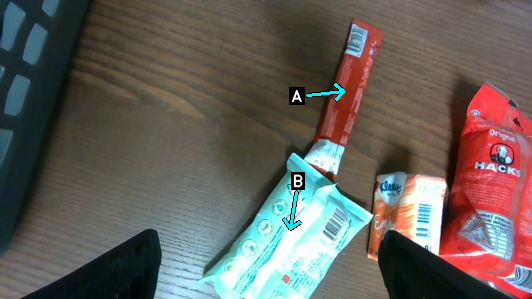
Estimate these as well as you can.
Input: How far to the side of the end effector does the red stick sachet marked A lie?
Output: Right by 6.7 centimetres
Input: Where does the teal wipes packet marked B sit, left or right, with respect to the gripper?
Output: Right
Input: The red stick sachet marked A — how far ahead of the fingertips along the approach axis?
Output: 16.6 centimetres
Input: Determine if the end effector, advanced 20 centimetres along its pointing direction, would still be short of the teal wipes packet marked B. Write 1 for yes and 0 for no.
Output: 0
